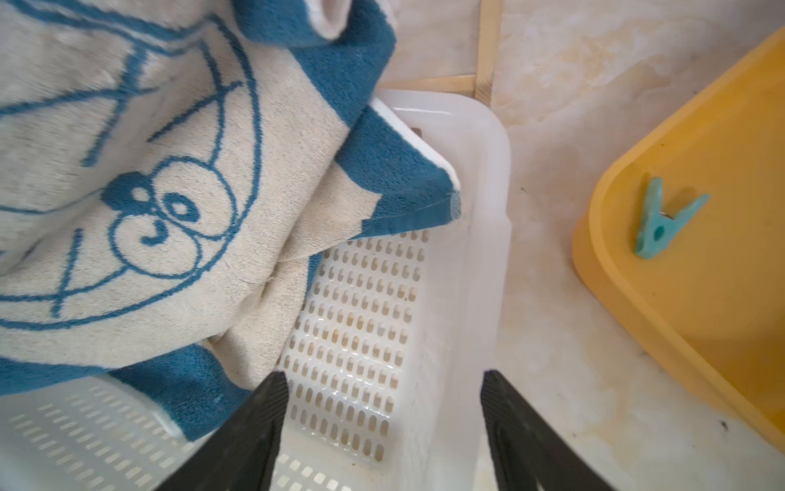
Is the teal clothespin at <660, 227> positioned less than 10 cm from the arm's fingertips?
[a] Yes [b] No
[b] No
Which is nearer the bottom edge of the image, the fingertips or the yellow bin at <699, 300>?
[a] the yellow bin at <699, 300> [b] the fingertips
[b] the fingertips
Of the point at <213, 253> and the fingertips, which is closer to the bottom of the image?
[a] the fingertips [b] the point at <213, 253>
[a] the fingertips
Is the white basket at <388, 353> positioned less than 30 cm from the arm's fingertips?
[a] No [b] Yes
[b] Yes
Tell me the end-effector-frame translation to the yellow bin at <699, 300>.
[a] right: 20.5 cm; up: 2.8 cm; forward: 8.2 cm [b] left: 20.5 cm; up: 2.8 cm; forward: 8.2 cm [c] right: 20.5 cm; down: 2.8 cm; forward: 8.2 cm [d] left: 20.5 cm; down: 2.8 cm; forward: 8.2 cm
[c] right: 20.5 cm; down: 2.8 cm; forward: 8.2 cm
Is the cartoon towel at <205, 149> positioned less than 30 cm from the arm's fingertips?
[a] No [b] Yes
[b] Yes
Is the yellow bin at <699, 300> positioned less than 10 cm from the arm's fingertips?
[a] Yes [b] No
[b] No
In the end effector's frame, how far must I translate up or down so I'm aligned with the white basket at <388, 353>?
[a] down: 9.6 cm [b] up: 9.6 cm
[a] down: 9.6 cm
